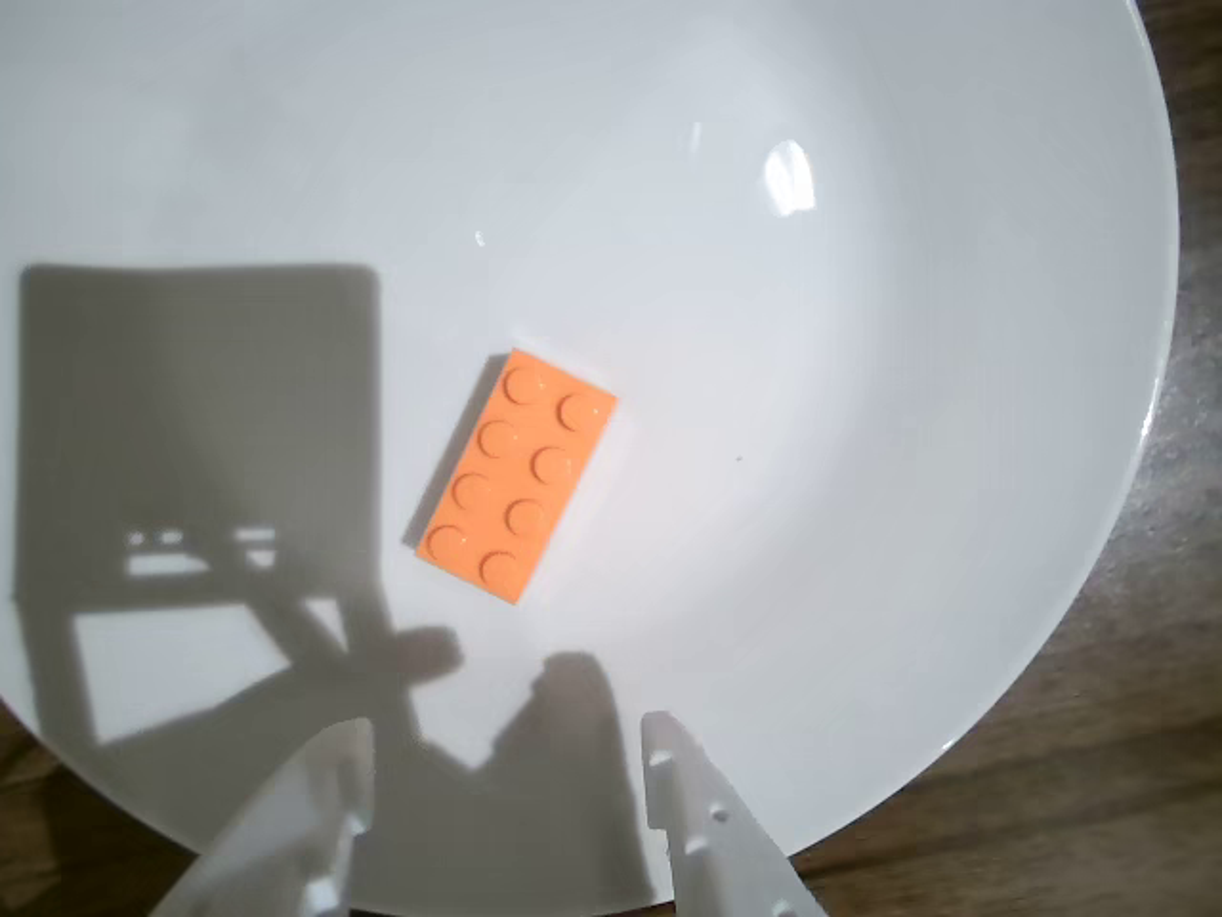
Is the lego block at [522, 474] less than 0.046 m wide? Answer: Yes
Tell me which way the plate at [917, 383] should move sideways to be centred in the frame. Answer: left
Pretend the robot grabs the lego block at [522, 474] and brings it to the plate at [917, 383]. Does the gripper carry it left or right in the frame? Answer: right
